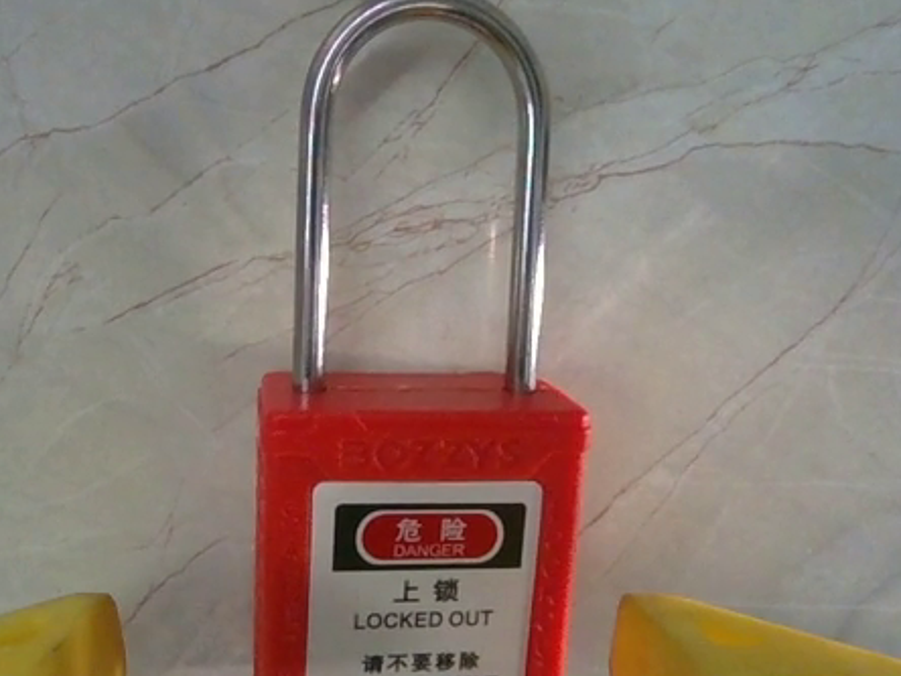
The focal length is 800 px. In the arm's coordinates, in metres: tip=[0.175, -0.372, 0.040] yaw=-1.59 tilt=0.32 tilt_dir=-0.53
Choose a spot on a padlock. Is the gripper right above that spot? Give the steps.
Padlock: at (421, 494)
Spot straight below the gripper: (366, 631)
Error right in the image ≈ 0.007 m
Error up in the image ≈ 0.017 m
Image right, in the arm's axes = (cos(yaw), sin(yaw)) = (cos(-1.59), sin(-1.59)) = (-0.019, -1.000)
Image up, in the arm's axes = (-sin(yaw), cos(yaw)) = (1.000, -0.019)
Move = error right × image right + error up × image up = 0.007 × (-0.019, -1.000) + 0.017 × (1.000, -0.019) = (0.017, -0.007) m
Target = tip + move = (0.175, -0.372) + (0.017, -0.007) = (0.192, -0.379) m
Length of the move = √(0.017² + (-0.007)²) = 0.018 m
Lined up (within 0.02 m)? 0.018 < 0.02, so yes
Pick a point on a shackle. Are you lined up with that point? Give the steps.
Shackle: at (410, 3)
Spot straight below the gripper: (366, 631)
Error right in the image ≈ 0.009 m
Error up in the image ≈ 0.074 m
Image right, in the arm's axes = (cos(yaw), sin(yaw)) = (cos(-1.59), sin(-1.59)) = (-0.019, -1.000)
Image up, in the arm's axes = (-sin(yaw), cos(yaw)) = (1.000, -0.019)
Move = error right × image right + error up × image up = 0.009 × (-0.019, -1.000) + 0.074 × (1.000, -0.019) = (0.074, -0.010) m
Target = tip + move = (0.175, -0.372) + (0.074, -0.010) = (0.249, -0.382) m
Length of the move = √(0.074² + (-0.010)²) = 0.075 m
Lined up (within 0.02 m)? 0.075 ≥ 0.02, so no
